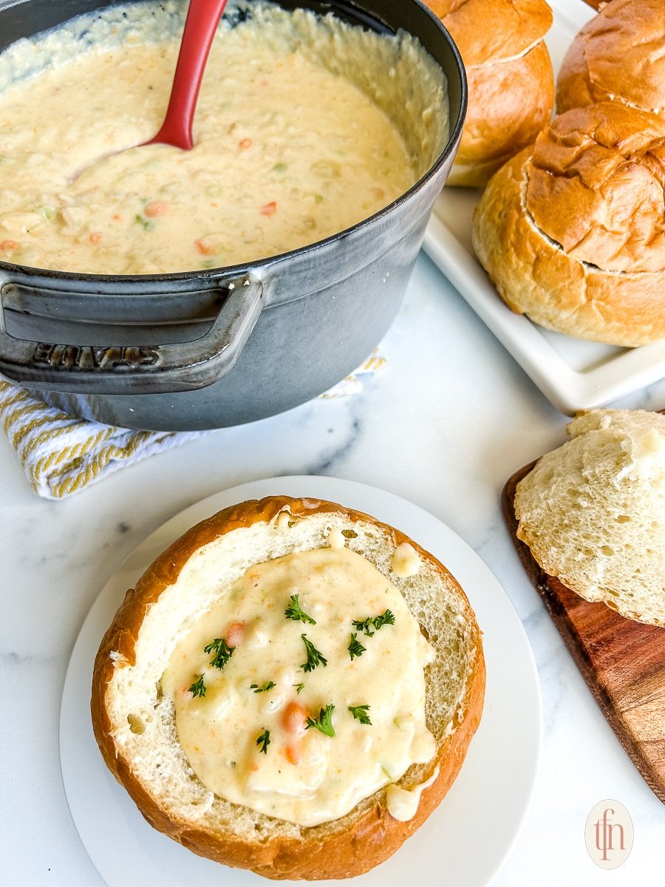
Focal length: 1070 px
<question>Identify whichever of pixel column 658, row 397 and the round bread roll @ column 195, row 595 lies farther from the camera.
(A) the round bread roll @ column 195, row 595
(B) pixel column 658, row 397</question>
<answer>(B) pixel column 658, row 397</answer>
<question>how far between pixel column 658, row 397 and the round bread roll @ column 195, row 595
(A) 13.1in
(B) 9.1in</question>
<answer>(B) 9.1in</answer>
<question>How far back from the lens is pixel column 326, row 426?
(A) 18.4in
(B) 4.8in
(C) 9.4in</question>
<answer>(A) 18.4in</answer>
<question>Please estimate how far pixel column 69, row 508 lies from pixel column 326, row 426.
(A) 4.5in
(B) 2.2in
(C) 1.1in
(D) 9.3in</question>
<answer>(A) 4.5in</answer>
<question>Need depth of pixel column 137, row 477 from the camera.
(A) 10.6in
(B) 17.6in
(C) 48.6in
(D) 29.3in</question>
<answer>(B) 17.6in</answer>
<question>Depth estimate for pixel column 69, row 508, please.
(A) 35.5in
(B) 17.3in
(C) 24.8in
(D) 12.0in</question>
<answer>(B) 17.3in</answer>
